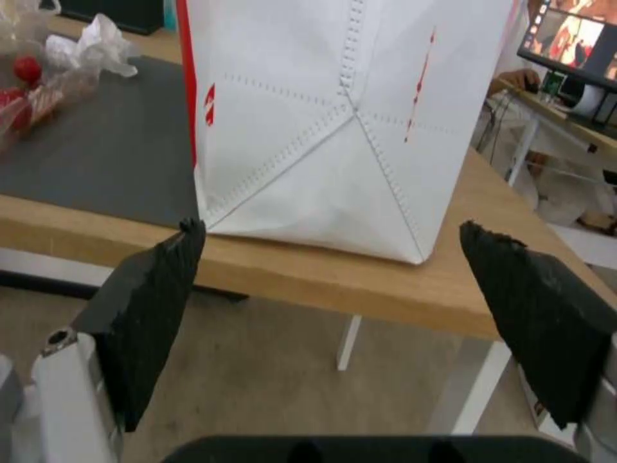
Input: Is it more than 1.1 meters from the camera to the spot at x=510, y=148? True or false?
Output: True
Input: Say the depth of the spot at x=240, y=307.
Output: Roughly 1.190 meters
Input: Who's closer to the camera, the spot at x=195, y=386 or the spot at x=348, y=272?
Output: The spot at x=348, y=272
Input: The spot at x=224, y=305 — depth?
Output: Roughly 1.175 meters
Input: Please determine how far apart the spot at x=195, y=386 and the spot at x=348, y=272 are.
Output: Roughly 0.839 meters
